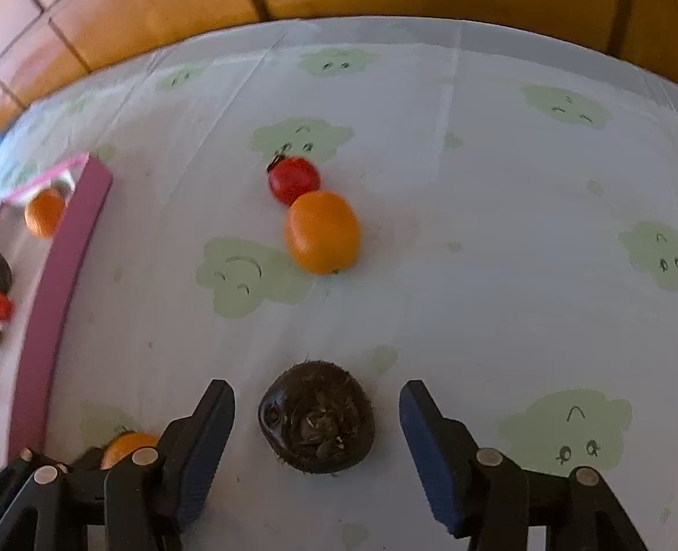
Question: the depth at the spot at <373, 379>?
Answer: The depth is 14.6 centimetres.

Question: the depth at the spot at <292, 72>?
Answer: The depth is 25.1 centimetres.

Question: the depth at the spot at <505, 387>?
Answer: The depth is 13.3 centimetres.

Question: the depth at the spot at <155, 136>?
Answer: The depth is 25.5 centimetres.

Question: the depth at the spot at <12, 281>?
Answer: The depth is 22.5 centimetres.

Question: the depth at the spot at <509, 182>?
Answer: The depth is 17.3 centimetres.

